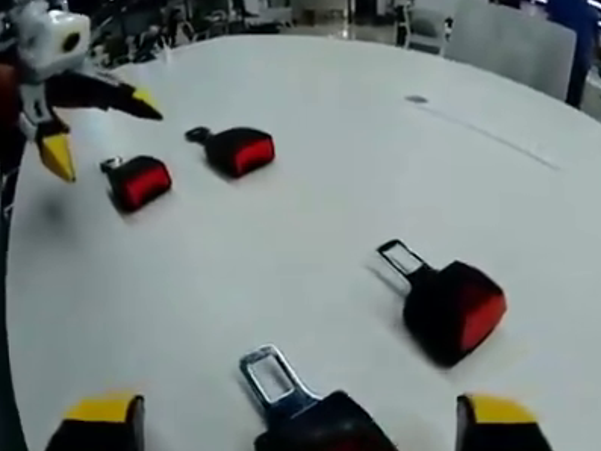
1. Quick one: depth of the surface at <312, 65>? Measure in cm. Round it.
About 70 cm.
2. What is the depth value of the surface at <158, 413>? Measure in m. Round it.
About 0.13 m.
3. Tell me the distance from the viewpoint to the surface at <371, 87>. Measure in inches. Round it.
About 21 in.
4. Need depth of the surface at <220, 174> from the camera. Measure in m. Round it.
About 0.30 m.
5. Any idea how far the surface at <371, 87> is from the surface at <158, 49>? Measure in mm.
About 1177 mm.
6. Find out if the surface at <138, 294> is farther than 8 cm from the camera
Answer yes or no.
Yes.
